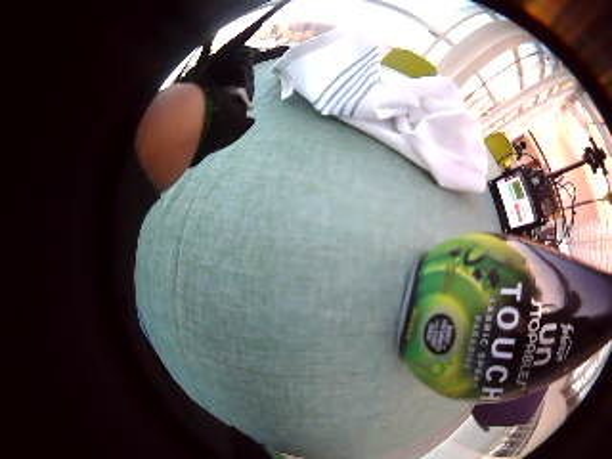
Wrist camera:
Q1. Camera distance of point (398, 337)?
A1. It's roughly 0.111 m from the lens.

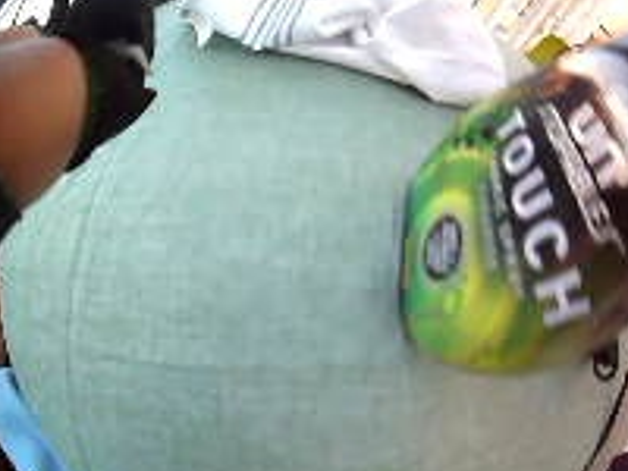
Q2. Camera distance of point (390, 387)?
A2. It's roughly 0.109 m from the lens.

